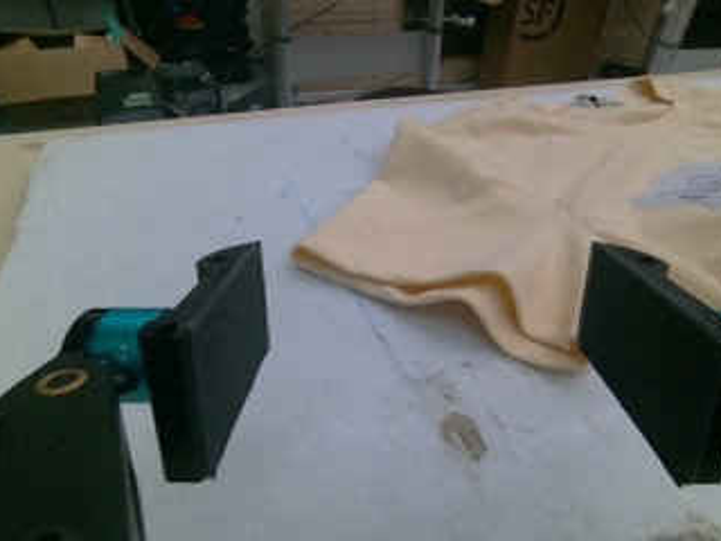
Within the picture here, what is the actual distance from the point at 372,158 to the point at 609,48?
2.034 meters

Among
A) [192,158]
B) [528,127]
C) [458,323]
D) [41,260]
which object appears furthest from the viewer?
[528,127]

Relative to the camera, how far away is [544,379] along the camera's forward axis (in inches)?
6.56

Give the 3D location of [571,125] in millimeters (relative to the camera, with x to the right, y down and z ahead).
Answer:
(151, -104, 343)

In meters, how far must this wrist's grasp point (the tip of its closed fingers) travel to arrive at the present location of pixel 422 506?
0.065

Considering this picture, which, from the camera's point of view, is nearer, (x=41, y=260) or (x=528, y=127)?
(x=41, y=260)

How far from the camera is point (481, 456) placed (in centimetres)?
14.3

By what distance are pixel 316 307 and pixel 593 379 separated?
10.5 centimetres

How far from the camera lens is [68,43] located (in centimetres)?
191.9

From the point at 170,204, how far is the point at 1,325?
97 millimetres

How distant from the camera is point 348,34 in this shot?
1722mm

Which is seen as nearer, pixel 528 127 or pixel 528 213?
pixel 528 213

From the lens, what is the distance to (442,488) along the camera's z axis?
0.441ft

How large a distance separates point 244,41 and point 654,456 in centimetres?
202.2

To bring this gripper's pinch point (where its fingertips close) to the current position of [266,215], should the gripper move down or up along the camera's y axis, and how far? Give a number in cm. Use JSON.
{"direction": "up", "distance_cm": 3.0}

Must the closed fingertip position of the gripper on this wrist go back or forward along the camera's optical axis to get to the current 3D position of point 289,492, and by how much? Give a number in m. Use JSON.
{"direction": "forward", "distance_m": 0.022}

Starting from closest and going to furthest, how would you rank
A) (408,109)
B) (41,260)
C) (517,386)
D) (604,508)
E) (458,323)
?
(604,508) → (517,386) → (458,323) → (41,260) → (408,109)

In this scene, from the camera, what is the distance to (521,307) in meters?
0.183

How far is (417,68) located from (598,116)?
1617 mm

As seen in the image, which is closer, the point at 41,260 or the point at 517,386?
the point at 517,386

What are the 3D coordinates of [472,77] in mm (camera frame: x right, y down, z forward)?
(483, -831, 2086)

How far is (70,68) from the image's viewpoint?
1.912 metres

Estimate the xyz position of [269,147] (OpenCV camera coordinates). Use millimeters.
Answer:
(-58, -79, 316)

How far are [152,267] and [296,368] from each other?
3.48 inches

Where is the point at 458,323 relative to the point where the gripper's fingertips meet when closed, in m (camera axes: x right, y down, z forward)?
(0.024, 0.019, 0.078)

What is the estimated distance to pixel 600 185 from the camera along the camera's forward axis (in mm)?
272

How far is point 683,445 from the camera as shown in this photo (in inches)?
2.87
